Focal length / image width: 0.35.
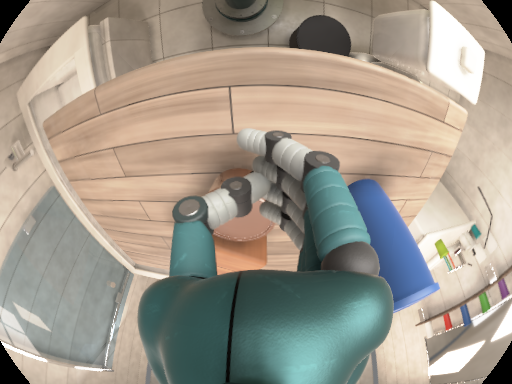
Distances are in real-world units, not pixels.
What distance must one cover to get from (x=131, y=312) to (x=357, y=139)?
3.20 metres

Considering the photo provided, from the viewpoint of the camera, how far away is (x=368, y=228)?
0.20 m

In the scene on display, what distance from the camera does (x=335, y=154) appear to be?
0.746 ft

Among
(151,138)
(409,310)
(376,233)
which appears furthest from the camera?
(409,310)

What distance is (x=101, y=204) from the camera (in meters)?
0.31

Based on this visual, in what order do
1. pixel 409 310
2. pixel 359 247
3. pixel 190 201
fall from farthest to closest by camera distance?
pixel 409 310
pixel 190 201
pixel 359 247

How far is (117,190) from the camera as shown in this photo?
0.28m

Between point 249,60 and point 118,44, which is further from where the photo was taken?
point 118,44

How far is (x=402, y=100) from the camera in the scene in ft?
0.53

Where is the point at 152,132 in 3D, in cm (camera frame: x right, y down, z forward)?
(-14.2, -8.2, 20.7)

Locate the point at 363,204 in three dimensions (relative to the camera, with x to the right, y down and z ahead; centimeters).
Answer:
(15.3, 1.8, 22.1)

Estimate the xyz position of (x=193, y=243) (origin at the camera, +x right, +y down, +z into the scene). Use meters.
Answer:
(-0.031, 0.025, 0.082)

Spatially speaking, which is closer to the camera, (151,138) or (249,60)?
(249,60)

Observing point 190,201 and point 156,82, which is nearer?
point 190,201

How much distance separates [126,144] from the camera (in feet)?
0.71

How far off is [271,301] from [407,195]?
15.59 inches

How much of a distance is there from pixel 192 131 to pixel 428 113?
0.35 metres

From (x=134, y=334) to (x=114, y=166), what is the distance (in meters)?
3.15

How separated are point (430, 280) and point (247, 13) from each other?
118.4 cm

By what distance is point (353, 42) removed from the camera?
2.467 feet

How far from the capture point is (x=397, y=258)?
0.15 metres

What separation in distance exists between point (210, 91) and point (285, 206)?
5.96 inches

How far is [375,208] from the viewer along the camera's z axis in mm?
205
